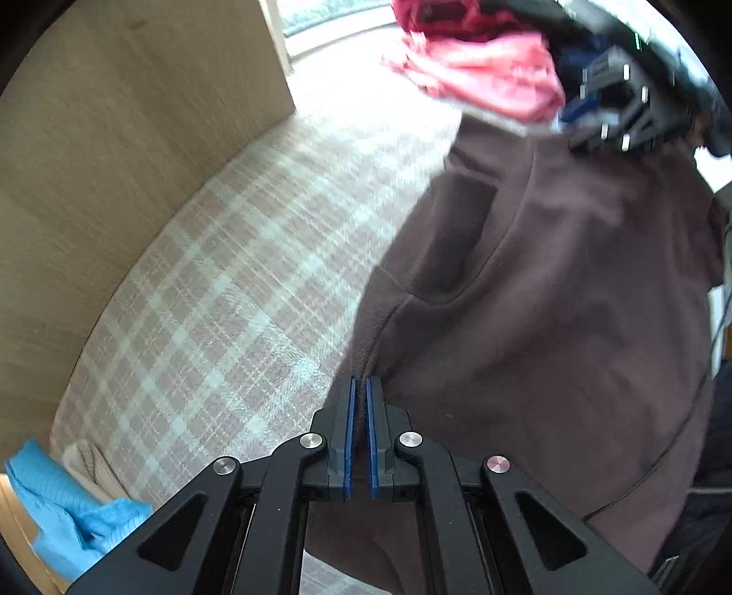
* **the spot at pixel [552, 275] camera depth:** 14.0 cm.
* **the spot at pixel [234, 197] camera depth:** 21.3 cm.
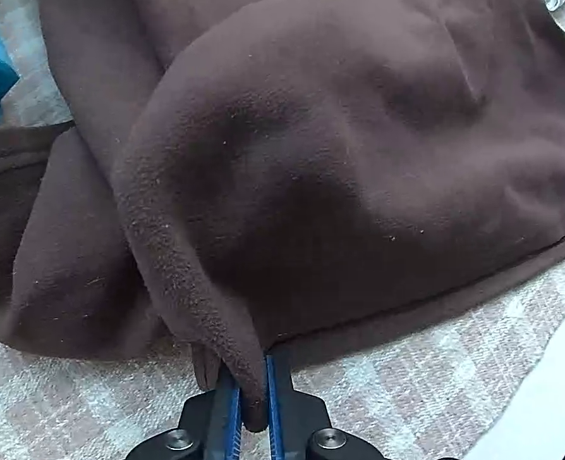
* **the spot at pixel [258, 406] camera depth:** 10.5 cm.
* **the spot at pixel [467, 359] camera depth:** 17.3 cm.
